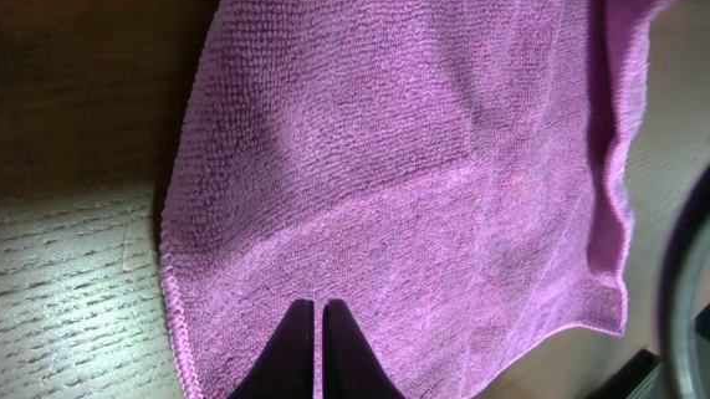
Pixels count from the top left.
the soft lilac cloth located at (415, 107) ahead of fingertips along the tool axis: 6.3 cm
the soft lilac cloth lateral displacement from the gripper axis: right 3.5 cm
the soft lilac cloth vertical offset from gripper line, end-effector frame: up 3.2 cm
